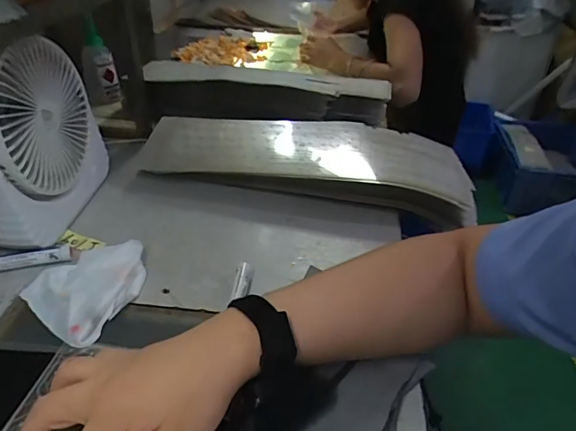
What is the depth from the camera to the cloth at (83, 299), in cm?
43.7
